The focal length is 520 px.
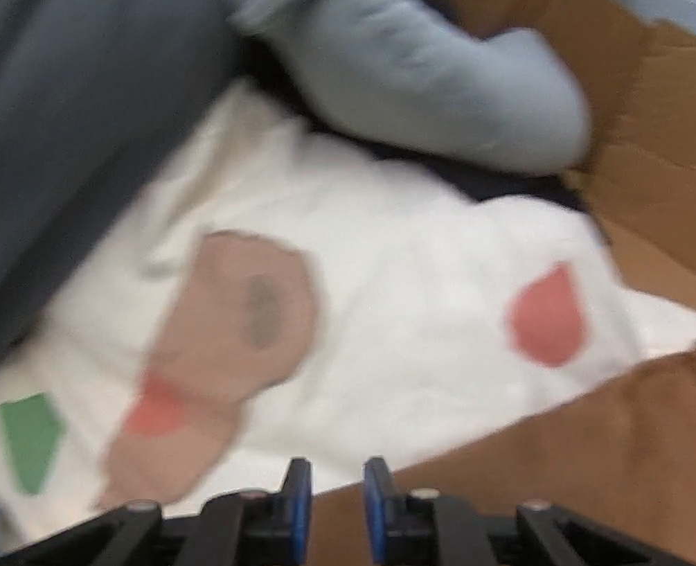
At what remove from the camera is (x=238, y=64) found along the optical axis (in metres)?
0.293

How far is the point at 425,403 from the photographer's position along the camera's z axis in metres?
0.232

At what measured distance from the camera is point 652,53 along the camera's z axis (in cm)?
37.8

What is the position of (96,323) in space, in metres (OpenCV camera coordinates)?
(-0.125, 0.017, 0.231)

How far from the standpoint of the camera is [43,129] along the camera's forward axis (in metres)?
0.184

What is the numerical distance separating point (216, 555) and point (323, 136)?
11.46 inches

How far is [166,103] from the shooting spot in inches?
9.31

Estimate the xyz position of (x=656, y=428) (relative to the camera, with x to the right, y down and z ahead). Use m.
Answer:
(0.187, 0.082, 0.259)

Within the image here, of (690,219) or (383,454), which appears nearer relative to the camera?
(383,454)

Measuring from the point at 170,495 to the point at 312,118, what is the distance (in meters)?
0.246

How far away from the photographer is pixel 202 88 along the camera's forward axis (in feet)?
0.841

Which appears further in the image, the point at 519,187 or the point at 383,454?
the point at 519,187

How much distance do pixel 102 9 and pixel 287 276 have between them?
6.21 inches

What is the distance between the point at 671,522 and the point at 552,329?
131mm

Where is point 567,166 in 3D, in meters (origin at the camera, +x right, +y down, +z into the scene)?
(0.160, -0.089, 0.345)

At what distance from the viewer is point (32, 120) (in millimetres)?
178

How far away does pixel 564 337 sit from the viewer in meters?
0.269

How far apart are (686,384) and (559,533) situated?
28.9 cm

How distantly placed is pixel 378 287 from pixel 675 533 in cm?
21.3

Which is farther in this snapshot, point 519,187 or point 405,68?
point 519,187

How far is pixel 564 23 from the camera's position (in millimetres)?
394

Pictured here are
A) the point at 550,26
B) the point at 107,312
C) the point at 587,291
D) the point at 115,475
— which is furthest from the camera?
the point at 550,26

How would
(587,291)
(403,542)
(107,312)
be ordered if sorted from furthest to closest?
(587,291), (107,312), (403,542)
